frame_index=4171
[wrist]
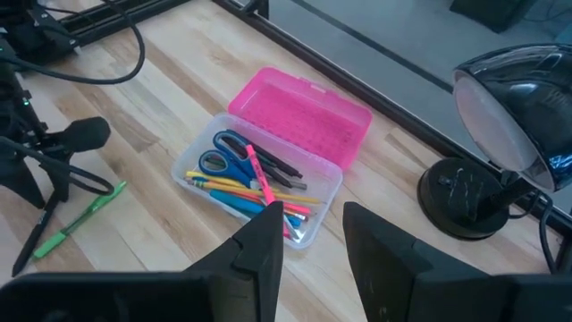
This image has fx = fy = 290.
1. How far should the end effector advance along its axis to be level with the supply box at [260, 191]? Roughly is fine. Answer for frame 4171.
~27 cm.
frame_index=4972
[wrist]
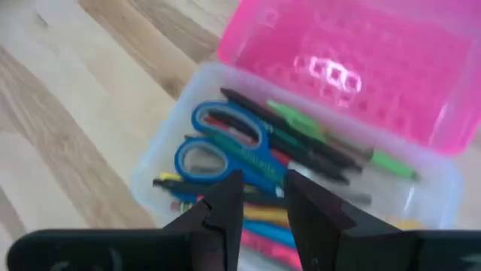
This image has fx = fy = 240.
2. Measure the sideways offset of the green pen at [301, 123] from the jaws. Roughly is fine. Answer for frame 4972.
Right: 4 cm.
